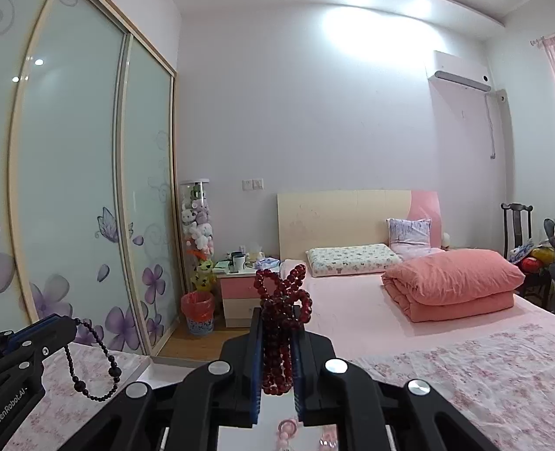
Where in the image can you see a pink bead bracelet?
(304, 446)

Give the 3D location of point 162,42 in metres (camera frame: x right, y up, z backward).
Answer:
(-0.970, 1.589, -1.762)

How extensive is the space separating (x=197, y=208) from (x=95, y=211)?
3.108 ft

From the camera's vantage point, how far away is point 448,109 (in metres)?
2.158

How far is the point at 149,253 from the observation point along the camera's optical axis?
1.729 m

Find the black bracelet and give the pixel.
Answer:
(96, 370)

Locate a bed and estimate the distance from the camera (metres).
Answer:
(365, 309), 1.271 metres

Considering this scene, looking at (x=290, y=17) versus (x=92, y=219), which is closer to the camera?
(x=92, y=219)

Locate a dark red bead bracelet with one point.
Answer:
[282, 309]

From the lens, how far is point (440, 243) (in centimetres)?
213.0

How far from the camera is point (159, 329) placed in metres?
1.722

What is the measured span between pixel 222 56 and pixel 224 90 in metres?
0.387

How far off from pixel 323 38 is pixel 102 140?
6.954ft

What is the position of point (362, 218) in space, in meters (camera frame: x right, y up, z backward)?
(0.718, 0.068, -2.198)

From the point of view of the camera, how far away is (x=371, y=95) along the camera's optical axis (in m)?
2.170

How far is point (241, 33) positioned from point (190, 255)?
7.061 ft

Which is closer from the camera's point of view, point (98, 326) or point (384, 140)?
point (98, 326)

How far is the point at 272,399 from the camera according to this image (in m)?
0.325

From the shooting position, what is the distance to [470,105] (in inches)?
84.25

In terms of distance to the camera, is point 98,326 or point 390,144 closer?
point 98,326

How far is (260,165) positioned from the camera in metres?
2.254
